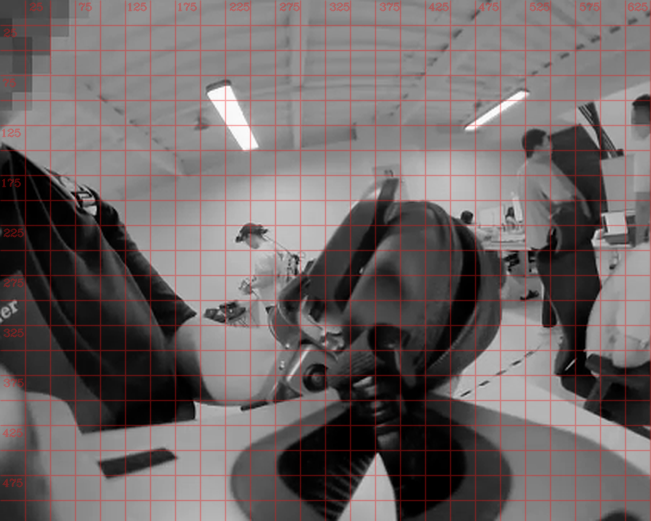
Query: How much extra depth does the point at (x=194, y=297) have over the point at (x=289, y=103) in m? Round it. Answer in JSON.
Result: {"estimate_m": 0.8}
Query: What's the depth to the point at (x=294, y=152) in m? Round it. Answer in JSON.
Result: {"estimate_m": 3.5}
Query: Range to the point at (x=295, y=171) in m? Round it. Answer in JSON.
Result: {"estimate_m": 3.5}
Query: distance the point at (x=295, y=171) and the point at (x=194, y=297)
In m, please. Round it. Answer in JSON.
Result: {"estimate_m": 2.5}
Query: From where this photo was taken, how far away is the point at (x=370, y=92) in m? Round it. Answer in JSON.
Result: {"estimate_m": 2.6}
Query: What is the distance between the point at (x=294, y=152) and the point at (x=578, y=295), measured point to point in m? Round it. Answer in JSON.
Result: {"estimate_m": 3.8}
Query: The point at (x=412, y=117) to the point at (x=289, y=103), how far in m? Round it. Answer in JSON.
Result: {"estimate_m": 2.0}
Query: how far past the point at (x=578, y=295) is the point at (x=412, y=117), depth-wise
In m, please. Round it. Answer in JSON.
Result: {"estimate_m": 2.7}
